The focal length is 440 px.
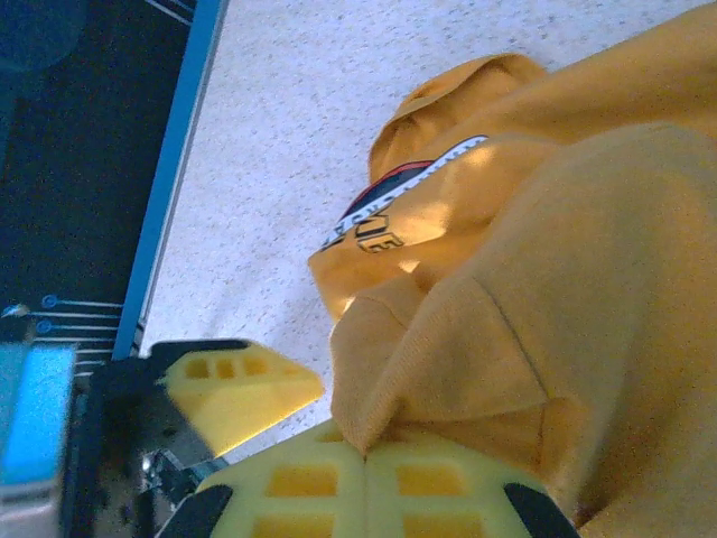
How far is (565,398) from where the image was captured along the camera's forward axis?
0.09 metres

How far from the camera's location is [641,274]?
95 millimetres

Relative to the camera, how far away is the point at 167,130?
648mm

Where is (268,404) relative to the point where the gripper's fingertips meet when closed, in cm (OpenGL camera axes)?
(-4.1, -2.1, -9.4)

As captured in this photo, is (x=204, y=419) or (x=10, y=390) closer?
(x=10, y=390)

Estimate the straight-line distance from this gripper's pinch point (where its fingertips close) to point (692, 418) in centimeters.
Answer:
7.3

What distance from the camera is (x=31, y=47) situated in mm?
512

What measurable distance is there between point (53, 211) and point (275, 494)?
646 millimetres

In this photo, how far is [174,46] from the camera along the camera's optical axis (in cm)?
62.4

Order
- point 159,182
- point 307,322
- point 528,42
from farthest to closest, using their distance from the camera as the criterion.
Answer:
point 159,182 > point 307,322 > point 528,42

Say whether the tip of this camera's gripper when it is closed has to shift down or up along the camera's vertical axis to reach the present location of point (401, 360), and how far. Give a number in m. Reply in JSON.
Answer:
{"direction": "up", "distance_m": 0.019}

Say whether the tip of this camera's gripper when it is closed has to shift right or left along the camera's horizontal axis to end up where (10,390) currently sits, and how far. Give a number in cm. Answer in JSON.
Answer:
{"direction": "left", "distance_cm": 7.5}

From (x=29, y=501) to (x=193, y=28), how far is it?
69.8 cm

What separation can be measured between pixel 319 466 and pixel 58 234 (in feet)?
2.14

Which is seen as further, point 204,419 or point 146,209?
point 146,209

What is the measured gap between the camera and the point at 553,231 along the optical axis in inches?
3.67

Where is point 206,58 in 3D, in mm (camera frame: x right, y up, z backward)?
(-208, 290, -588)

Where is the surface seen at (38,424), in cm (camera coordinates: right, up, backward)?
(-6.6, -3.1, -8.9)

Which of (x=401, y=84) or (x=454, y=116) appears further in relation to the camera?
(x=401, y=84)

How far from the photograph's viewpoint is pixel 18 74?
510 mm

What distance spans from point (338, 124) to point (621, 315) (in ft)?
1.15

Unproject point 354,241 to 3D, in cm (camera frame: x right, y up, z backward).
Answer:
(-0.4, 2.0, -28.2)

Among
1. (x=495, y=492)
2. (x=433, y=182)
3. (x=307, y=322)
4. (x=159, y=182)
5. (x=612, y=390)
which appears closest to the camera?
(x=495, y=492)

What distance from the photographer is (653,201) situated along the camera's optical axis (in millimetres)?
100

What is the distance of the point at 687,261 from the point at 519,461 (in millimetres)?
58

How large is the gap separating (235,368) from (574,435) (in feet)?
0.43

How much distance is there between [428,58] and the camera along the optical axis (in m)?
0.35
